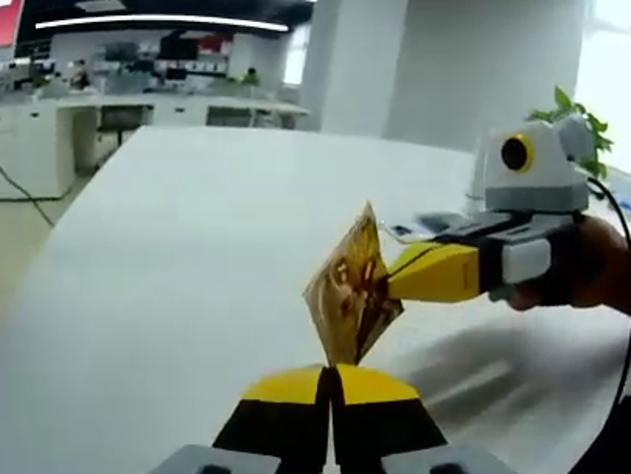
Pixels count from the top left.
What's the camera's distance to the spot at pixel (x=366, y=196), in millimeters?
Depth: 535 mm.
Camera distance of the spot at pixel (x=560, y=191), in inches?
Estimated at 6.7 in.
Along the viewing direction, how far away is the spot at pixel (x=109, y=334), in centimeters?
It's about 18.5 cm away.
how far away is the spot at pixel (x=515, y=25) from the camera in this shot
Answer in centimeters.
About 219.9 cm.
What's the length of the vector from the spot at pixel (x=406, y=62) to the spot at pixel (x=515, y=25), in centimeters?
Around 168.5 cm, point to point.
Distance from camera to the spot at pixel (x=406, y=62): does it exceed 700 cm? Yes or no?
no
